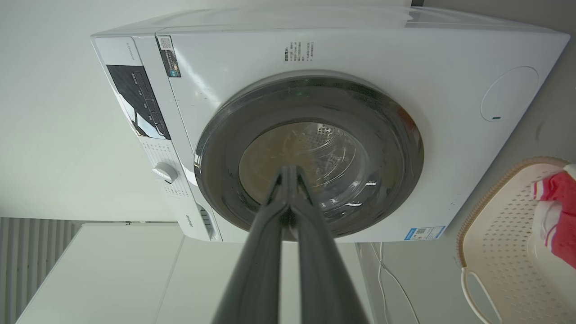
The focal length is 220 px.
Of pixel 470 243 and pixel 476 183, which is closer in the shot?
pixel 470 243

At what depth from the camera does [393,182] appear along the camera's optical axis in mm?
496

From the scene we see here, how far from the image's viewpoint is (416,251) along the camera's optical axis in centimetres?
90.3

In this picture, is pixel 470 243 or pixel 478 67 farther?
pixel 470 243

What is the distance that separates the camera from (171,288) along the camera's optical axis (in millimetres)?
1137

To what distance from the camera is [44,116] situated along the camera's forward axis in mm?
1037

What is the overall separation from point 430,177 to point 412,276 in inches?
25.02

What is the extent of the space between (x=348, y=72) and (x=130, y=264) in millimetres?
1527

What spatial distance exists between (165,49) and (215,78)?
86 millimetres

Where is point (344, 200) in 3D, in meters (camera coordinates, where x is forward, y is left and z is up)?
(0.598, -0.158, -0.107)

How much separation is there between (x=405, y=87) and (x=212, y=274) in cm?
124.0

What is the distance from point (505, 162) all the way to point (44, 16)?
1.567m

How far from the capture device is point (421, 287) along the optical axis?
2.848 ft

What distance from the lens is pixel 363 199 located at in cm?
55.8

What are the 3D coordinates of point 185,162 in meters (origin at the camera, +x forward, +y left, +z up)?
(0.508, 0.228, -0.004)

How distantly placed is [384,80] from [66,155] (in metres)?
1.590

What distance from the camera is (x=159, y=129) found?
1.488 feet

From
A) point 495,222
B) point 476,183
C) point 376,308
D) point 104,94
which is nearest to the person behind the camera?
point 495,222

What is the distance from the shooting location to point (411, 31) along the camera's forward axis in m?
0.338

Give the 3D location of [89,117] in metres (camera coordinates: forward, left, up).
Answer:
(1.048, 0.942, 0.210)

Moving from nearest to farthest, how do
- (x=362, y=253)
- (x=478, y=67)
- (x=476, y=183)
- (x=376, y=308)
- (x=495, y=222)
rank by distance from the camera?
(x=478, y=67) < (x=495, y=222) < (x=476, y=183) < (x=376, y=308) < (x=362, y=253)

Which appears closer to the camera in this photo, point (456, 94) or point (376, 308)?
point (456, 94)

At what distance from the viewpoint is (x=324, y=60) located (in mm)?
364
